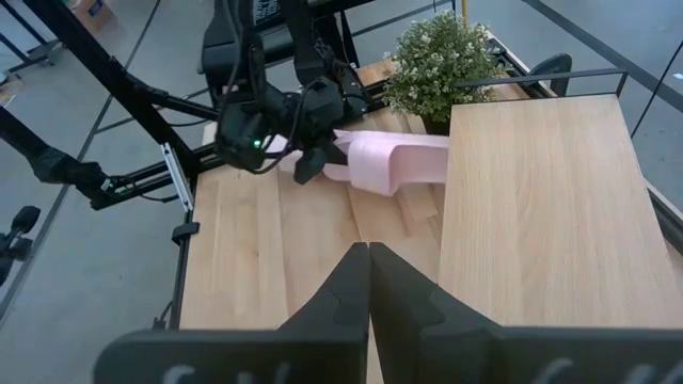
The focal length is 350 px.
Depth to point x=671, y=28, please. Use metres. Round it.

about 1.8 m

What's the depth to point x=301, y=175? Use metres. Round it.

about 0.5 m

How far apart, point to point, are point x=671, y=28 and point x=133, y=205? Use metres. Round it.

about 3.3 m

